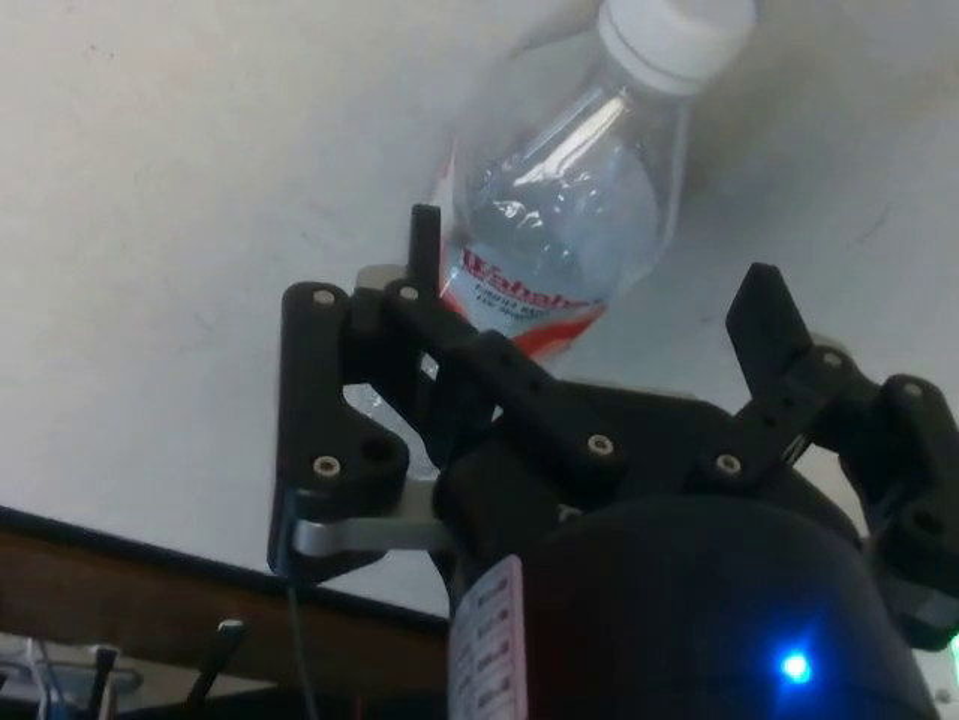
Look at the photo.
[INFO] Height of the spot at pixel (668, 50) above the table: 4.1cm
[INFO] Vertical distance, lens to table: 19.5cm
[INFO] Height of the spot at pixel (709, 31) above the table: 4.0cm
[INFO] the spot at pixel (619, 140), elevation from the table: 4.2cm
